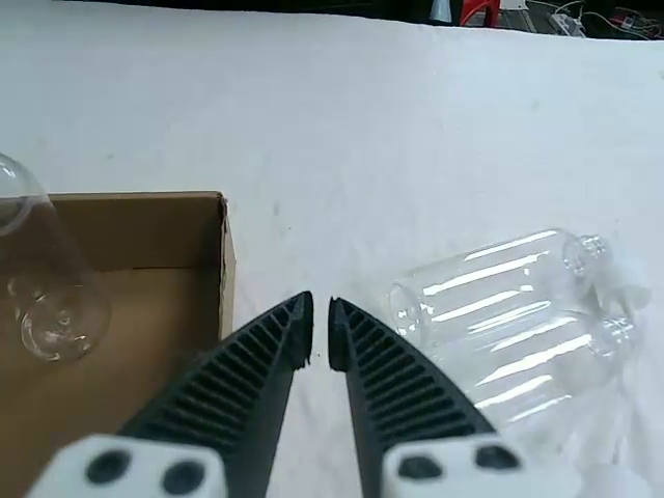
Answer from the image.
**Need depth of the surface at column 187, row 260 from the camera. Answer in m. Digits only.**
0.248

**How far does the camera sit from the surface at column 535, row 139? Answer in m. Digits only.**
0.334

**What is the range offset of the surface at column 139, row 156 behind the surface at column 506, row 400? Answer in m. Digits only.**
0.079

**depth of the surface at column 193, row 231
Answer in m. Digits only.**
0.227

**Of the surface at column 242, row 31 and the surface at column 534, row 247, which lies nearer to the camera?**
surface at column 534, row 247

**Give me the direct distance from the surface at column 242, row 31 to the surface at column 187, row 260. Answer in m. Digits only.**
0.240

